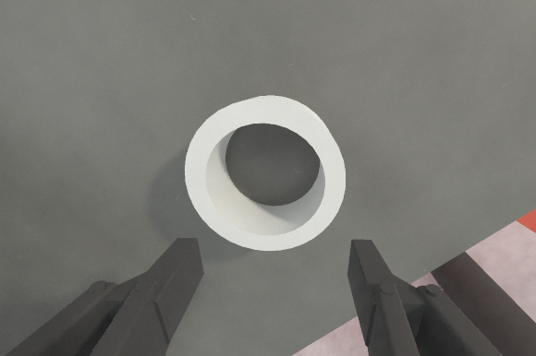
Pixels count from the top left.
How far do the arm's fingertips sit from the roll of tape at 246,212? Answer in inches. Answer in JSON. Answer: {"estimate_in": 3.4}
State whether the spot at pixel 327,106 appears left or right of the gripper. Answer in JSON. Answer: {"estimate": "right"}
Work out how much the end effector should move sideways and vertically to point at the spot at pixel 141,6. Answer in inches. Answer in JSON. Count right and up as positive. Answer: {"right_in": -3.5, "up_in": 4.6}
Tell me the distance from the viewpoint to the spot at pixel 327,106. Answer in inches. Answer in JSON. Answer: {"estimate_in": 7.4}
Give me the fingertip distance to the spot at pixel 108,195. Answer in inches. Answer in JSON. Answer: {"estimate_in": 7.3}
